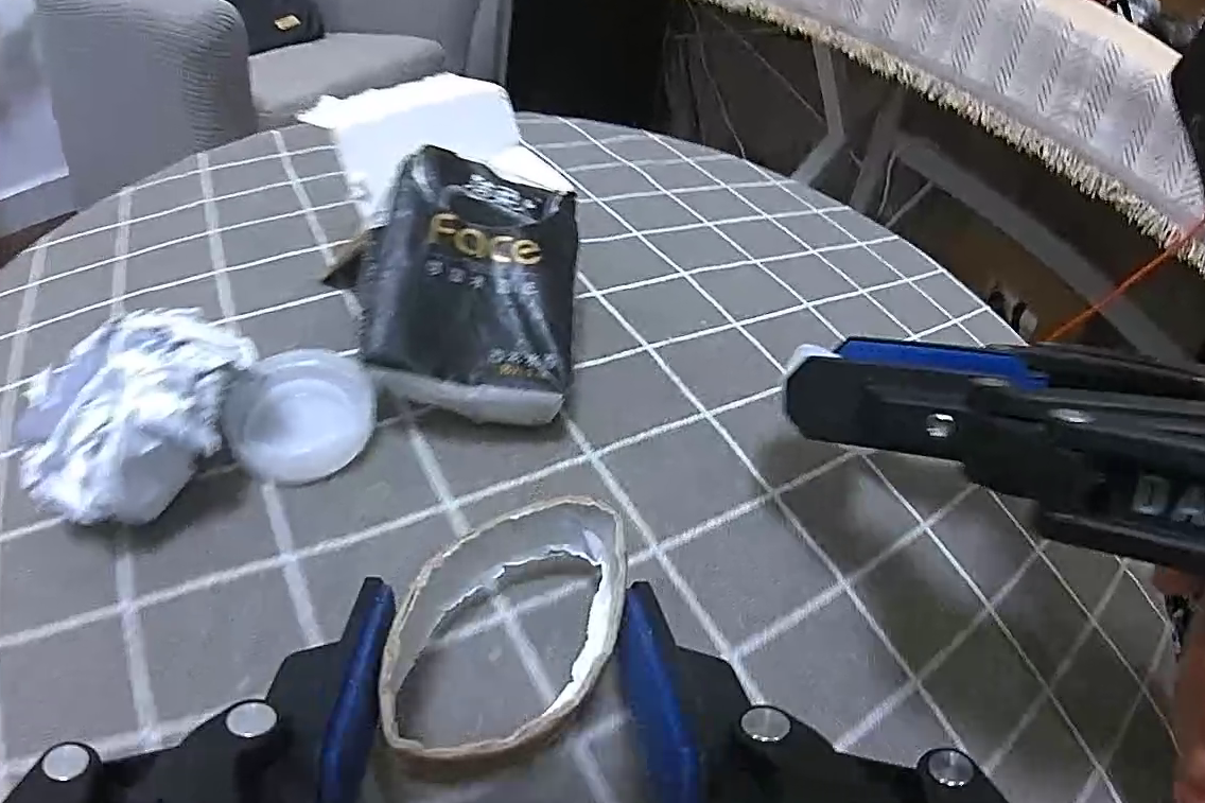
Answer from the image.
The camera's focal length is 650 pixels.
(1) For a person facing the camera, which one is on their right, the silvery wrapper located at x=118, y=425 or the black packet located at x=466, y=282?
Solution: The silvery wrapper
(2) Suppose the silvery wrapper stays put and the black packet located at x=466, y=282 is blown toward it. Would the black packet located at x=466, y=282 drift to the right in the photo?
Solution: No
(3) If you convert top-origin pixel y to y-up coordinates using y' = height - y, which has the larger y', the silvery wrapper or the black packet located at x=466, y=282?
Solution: The black packet
